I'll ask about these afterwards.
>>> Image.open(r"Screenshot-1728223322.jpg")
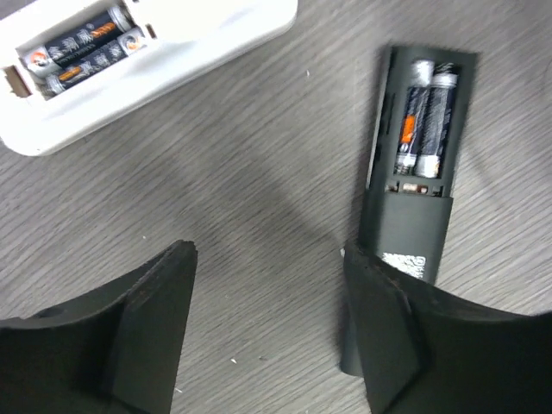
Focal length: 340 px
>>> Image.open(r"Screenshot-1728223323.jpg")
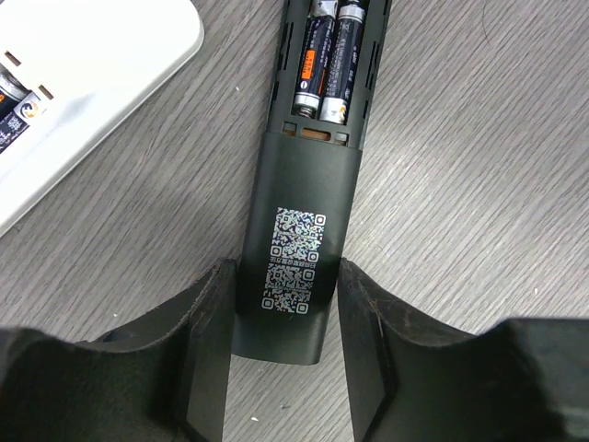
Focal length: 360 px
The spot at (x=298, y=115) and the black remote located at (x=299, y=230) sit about 44 millimeters from each other.
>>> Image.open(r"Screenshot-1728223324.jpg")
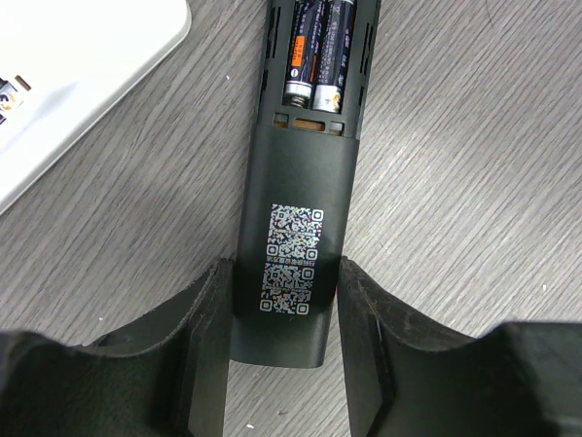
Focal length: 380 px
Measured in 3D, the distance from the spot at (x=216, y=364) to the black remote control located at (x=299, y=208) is 59 millimeters.
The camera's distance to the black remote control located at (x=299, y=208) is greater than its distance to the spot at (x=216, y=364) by 29 millimeters.
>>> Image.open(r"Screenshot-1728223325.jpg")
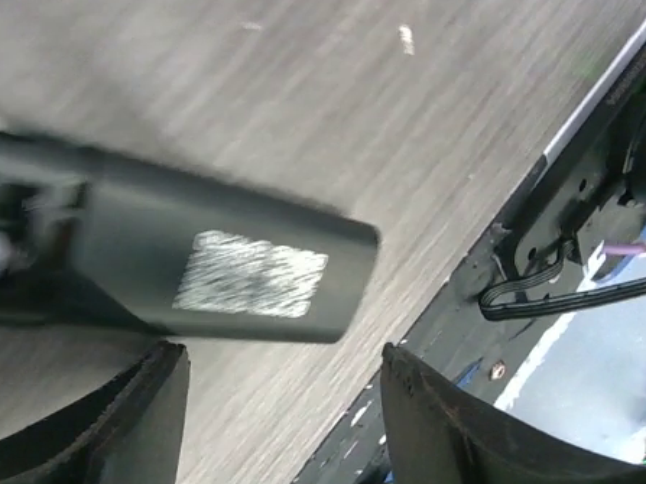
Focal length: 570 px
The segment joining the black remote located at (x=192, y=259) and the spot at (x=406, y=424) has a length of 57 millimeters.
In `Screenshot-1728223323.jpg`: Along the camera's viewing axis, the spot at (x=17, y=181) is 123 millimeters out.
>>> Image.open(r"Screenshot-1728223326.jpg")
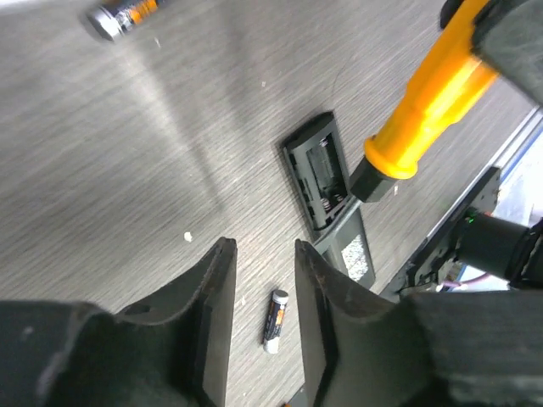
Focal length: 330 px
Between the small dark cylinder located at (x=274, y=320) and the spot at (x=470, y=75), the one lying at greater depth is the small dark cylinder located at (x=274, y=320).
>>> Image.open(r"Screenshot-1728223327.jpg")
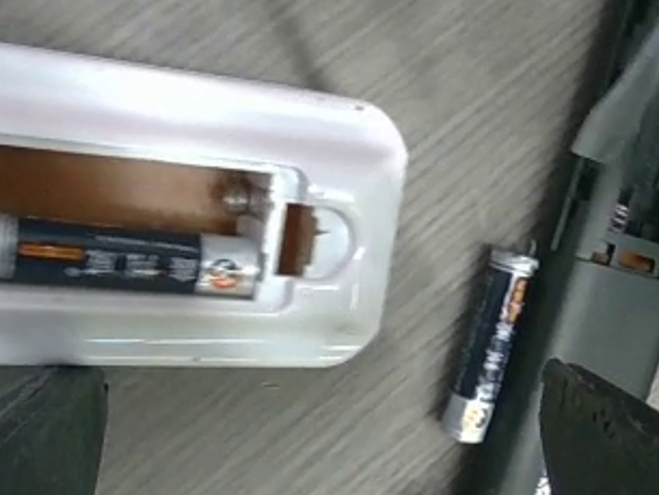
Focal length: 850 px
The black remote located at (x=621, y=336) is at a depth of 185 millimeters.
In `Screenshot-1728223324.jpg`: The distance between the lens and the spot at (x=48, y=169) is 135 millimeters.
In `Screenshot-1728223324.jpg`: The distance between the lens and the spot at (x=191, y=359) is 80 millimeters.
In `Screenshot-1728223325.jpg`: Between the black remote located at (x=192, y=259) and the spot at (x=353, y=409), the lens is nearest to the black remote located at (x=192, y=259).
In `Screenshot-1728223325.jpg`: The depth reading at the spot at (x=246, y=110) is 139 millimeters.
